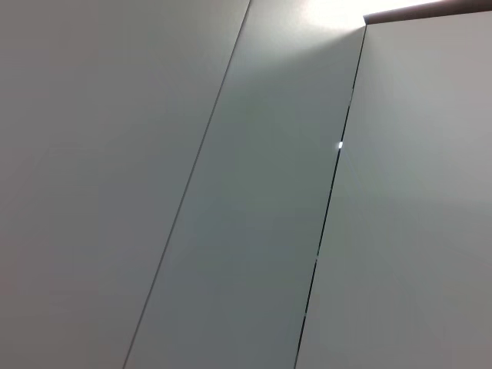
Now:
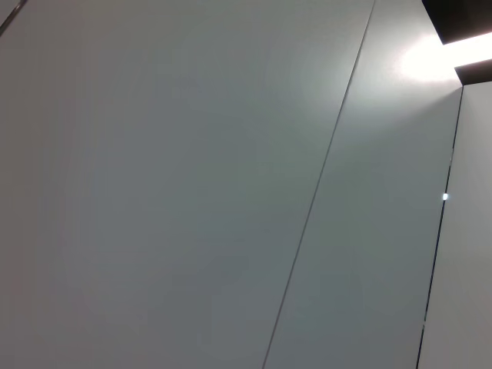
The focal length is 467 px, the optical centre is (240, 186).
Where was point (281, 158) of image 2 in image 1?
[167, 90]
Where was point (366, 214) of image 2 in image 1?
[264, 156]
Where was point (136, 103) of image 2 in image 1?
out of view
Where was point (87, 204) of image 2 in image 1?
out of view
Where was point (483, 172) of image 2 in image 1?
[379, 114]
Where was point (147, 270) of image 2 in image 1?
out of view
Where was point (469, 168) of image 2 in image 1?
[367, 110]
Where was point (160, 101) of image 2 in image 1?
out of view
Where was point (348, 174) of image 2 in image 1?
[245, 112]
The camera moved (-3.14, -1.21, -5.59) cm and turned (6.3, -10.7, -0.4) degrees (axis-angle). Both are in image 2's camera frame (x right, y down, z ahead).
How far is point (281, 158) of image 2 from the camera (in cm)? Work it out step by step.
Same point in image 1: (167, 90)
Lens distortion: small
Corrected for the turn = (167, 90) rotated by (-6.3, 10.7, 0.4) degrees = (256, 143)
Parallax in x = 256 − 281 = -25 px
Pixels from centre = 256 − 240 = 16 px
Depth = (focal length × move right − pixels from centre × move ahead) ÷ parallax = (467 × (-3.14) − 16 × (-5.59)) ÷ (-25) = (-1466.38 − (-89.44)) ÷ (-25) = -1376.94 ÷ (-25) = 55.1 cm
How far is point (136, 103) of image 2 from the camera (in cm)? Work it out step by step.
Same point in image 1: out of view, so can't triangulate
Depth ≈ 40.3 cm
